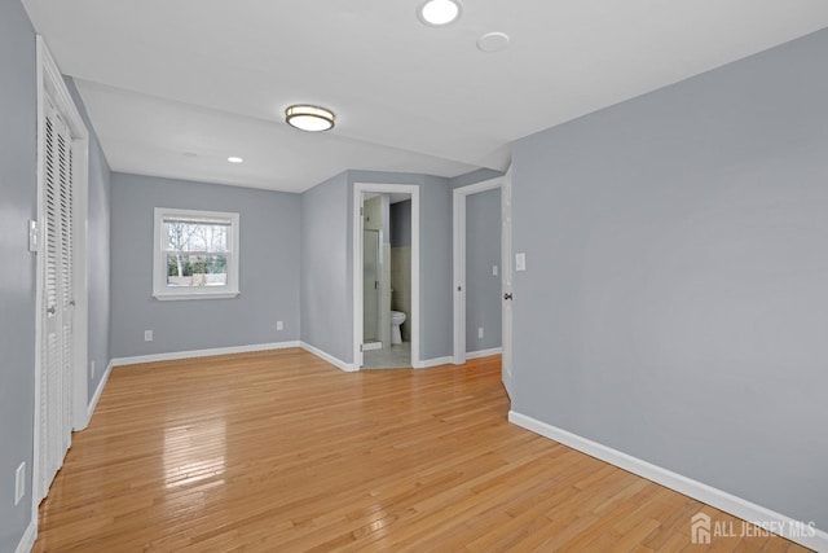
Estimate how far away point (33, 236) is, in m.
1.669
